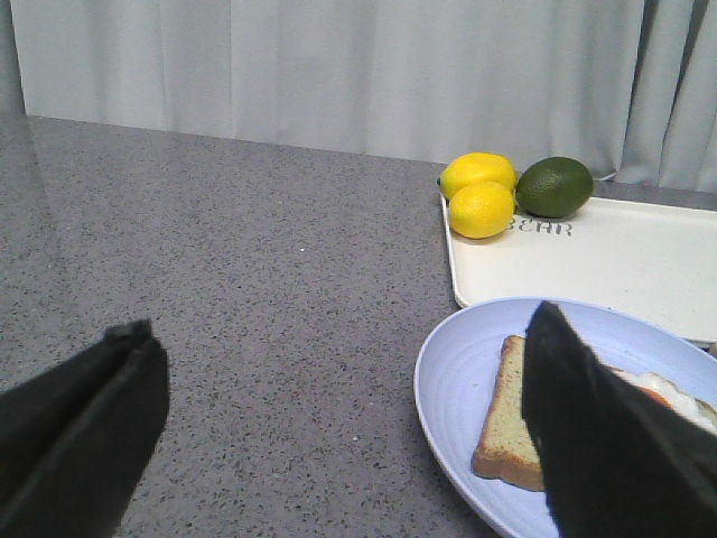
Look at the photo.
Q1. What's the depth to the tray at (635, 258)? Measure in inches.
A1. The camera is separated from the tray at (635, 258) by 22 in.

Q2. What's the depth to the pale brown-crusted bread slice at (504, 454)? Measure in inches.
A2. The camera is separated from the pale brown-crusted bread slice at (504, 454) by 12 in.

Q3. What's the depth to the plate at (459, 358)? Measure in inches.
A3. The camera is separated from the plate at (459, 358) by 15 in.

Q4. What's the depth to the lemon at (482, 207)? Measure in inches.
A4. The camera is separated from the lemon at (482, 207) by 21 in.

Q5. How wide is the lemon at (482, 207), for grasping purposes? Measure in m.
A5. For the lemon at (482, 207), the width is 0.06 m.

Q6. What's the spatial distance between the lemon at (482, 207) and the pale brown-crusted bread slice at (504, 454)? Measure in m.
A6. The Euclidean distance from the lemon at (482, 207) to the pale brown-crusted bread slice at (504, 454) measures 0.28 m.

